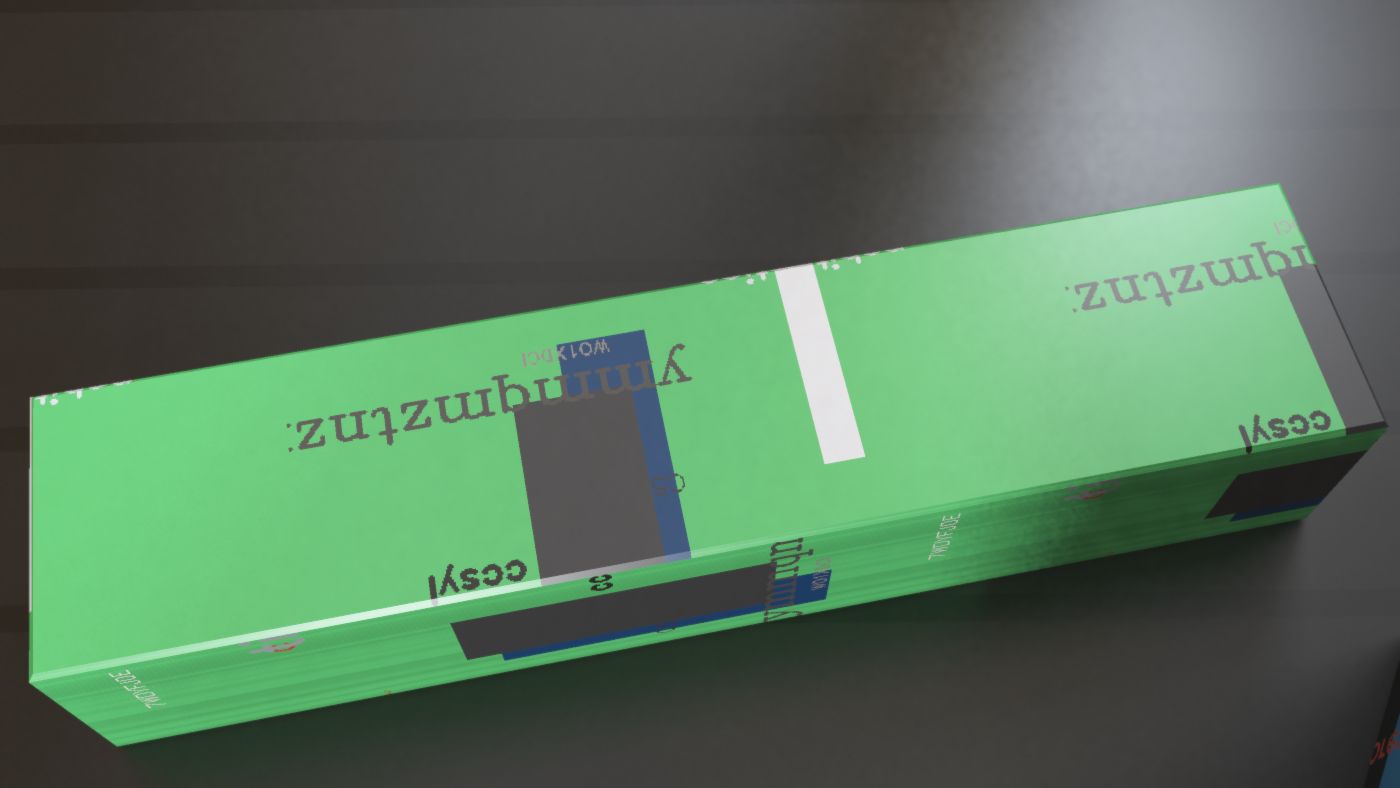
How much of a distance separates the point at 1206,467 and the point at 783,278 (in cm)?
6.9

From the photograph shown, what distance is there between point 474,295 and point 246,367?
2.23 inches

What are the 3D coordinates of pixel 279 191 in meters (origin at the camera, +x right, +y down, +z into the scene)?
(-0.079, -0.038, 0.287)

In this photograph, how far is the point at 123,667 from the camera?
0.209 metres

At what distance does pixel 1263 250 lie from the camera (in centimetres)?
23.7

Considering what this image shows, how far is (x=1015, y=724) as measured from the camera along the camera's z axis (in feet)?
0.787

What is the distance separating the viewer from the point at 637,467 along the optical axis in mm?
221

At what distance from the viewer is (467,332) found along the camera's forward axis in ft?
0.758

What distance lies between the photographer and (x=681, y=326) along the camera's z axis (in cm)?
23.1

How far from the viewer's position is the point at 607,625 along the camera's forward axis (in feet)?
0.765

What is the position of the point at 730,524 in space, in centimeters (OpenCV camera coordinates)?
(0.4, 1.9, 21.6)

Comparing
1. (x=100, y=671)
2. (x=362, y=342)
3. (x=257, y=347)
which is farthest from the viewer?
(x=257, y=347)

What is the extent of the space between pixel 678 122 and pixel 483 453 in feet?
0.322

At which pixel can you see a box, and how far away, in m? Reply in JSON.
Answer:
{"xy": [680, 462], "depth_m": 0.221}

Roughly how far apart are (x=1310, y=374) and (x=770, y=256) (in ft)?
0.317

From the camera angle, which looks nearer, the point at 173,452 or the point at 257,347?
the point at 173,452

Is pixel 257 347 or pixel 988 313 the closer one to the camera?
pixel 988 313

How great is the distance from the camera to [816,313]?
23.2cm
